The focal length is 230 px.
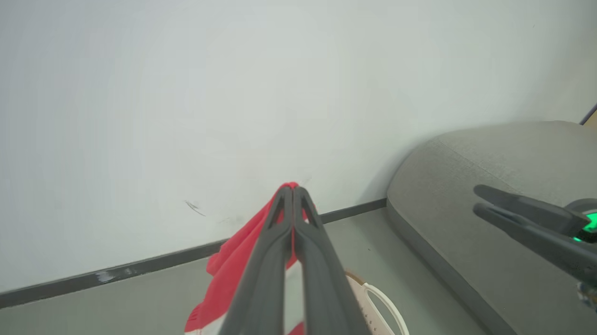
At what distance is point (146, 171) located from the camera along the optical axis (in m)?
0.38

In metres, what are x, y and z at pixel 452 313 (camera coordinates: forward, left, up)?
(0.566, -0.381, -0.364)

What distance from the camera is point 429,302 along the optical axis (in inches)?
23.01

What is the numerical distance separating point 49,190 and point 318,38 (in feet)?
1.55

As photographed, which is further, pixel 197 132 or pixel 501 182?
pixel 501 182

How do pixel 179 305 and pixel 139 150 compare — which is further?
pixel 179 305

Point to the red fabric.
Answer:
(226, 267)

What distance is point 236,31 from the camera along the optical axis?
308 millimetres

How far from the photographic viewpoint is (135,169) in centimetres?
36.7

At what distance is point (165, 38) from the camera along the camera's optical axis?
0.914 ft

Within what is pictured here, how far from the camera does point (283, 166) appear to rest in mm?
507

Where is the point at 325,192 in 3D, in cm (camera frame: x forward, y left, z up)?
(63.4, -7.2, -6.9)

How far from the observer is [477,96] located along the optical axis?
0.66m

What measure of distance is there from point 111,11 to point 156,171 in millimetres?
235

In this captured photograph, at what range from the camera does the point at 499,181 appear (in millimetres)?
456

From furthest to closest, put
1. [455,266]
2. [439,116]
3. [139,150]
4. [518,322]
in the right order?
[439,116] → [455,266] → [518,322] → [139,150]

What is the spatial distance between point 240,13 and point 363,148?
406mm

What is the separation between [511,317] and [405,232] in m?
0.29
